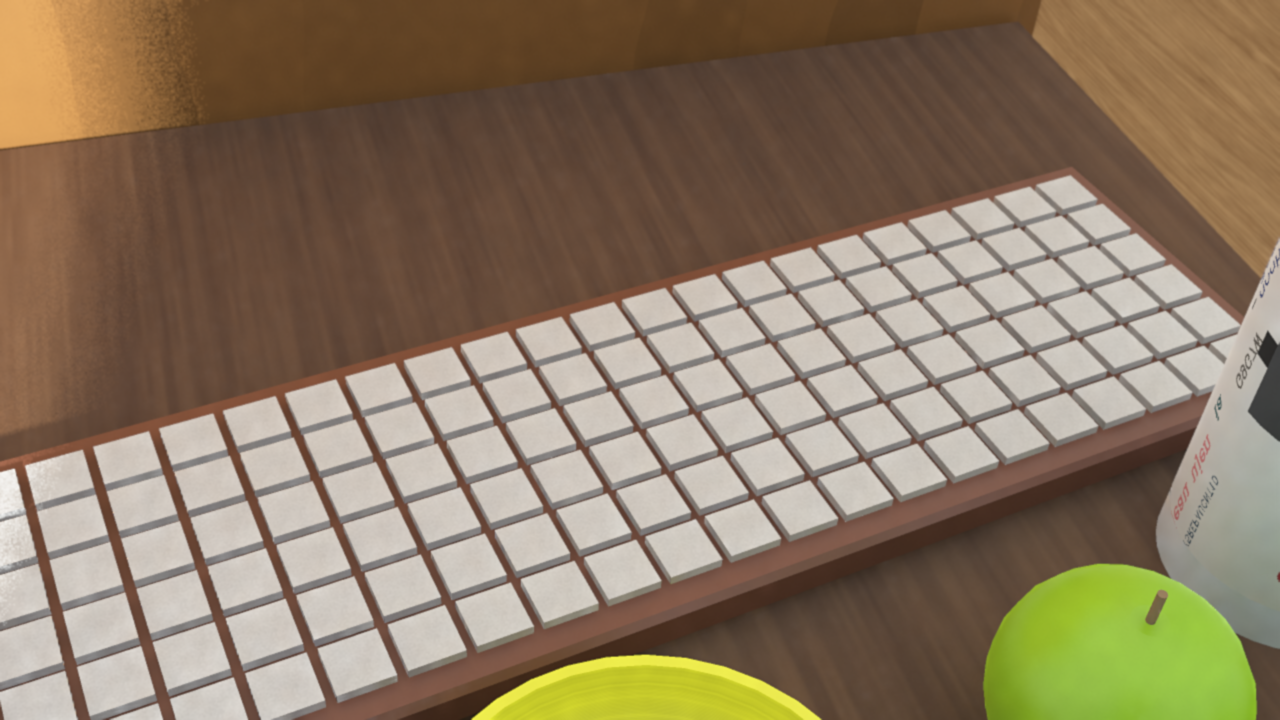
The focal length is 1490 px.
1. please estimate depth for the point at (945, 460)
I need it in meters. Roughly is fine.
~0.45 m
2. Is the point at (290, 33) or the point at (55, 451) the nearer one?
The point at (55, 451)
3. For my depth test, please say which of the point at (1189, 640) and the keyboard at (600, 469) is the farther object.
The keyboard at (600, 469)
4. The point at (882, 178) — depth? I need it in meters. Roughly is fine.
~0.58 m
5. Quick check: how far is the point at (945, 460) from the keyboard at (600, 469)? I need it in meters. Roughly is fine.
~0.10 m
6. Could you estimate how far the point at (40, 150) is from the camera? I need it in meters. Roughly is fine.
~0.57 m
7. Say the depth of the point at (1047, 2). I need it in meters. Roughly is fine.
~2.21 m
